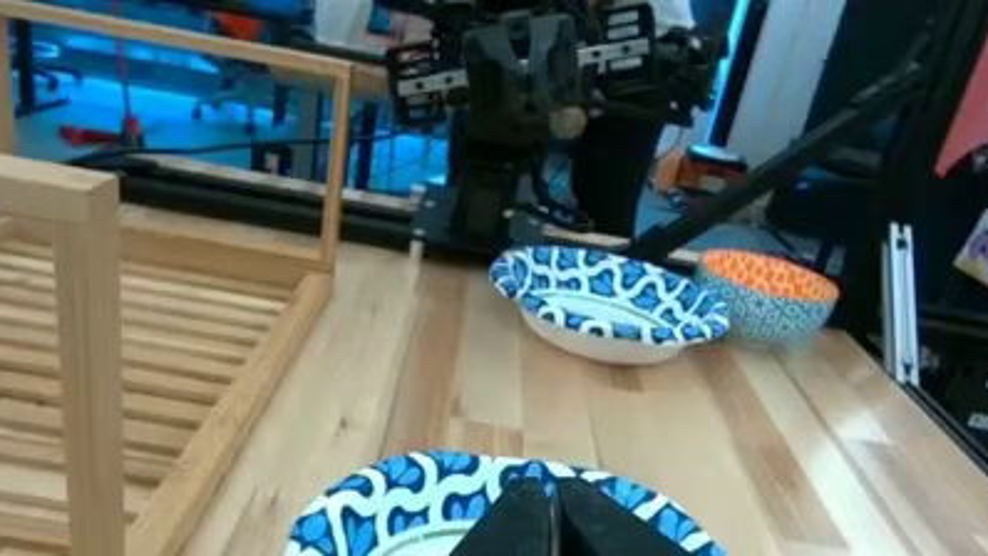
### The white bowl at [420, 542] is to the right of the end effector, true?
no

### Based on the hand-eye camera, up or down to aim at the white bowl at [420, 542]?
down

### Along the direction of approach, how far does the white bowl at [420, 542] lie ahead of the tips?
20.7 cm

